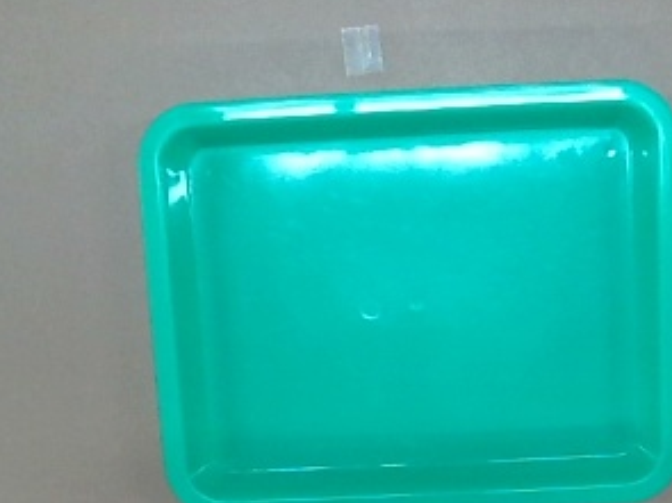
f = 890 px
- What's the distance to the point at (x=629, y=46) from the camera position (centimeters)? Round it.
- 55 cm
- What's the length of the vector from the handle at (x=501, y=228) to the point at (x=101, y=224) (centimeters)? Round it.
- not in this picture
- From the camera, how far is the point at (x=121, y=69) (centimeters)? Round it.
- 59 cm
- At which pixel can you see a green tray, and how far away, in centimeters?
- (x=415, y=306), 57 cm
